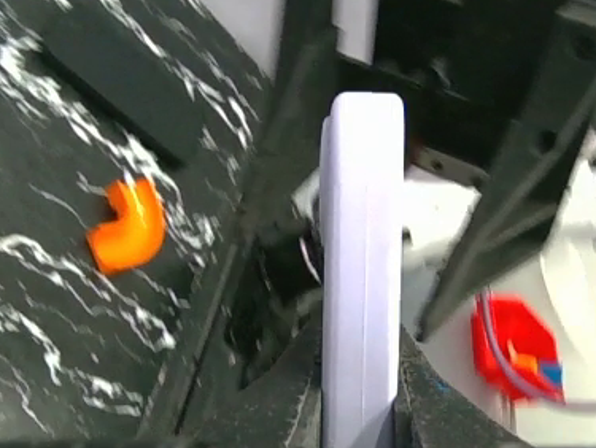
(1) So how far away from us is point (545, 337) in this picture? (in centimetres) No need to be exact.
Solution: 98
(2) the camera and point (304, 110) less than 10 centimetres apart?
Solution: No.
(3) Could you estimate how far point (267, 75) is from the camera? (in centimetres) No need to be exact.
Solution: 75
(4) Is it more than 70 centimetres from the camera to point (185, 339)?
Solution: No.
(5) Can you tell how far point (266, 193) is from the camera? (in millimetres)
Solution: 254
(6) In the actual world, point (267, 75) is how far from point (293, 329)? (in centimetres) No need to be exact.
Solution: 32
